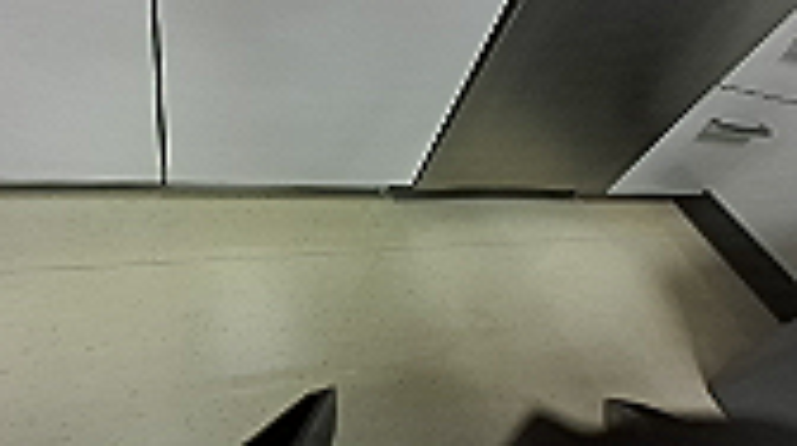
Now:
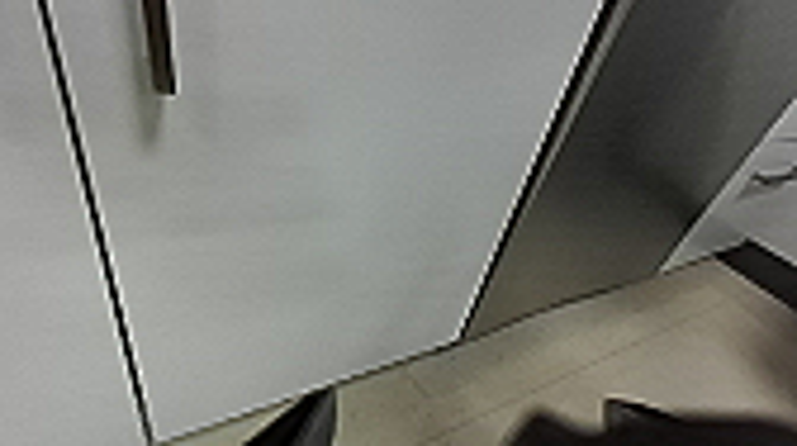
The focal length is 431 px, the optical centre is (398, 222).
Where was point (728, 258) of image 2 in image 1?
[685, 205]
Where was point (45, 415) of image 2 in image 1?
[96, 124]
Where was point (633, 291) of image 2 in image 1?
[584, 206]
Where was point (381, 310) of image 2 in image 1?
[349, 132]
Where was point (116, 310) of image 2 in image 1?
[153, 55]
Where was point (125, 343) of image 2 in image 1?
[156, 87]
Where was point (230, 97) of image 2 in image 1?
out of view
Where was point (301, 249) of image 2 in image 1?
[290, 49]
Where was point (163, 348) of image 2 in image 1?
[181, 100]
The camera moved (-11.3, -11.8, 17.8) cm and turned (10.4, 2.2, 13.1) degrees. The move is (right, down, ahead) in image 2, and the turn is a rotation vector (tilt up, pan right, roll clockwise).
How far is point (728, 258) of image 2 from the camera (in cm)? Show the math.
Match in image 1: (685, 205)
Lens distortion: small
With the camera's turn undone = (685, 205) rotated by (-10.4, -2.2, -13.1) degrees = (659, 221)
Disparity in x = 659 - 728 = -69 px
Pixels from centre = 659 - 398 = 261 px
Depth = (focal length * move right - pixels from centre * move ahead) / disparity = (431 * (-11.3) - 261 * 17.8) / (-69) = (-4870.3 - 4645.8) / (-69) = -9516.1 / (-69) = 137.9 cm
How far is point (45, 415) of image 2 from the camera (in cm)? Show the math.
Match in image 1: (96, 124)
Lens distortion: small
With the camera's turn undone = (96, 124) rotated by (-10.4, -2.2, -13.1) degrees = (68, 275)
Disparity in y = 275 - 415 = -140 px
Pixels from centre = 275 - 222 = 53 px
Depth = (focal length * move down - pixels from centre * move ahead) / disparity = (431 * (-11.8) - 53 * 17.8) / (-140) = (-5085.8 - 943.4) / (-140) = -6029.2 / (-140) = 43.1 cm
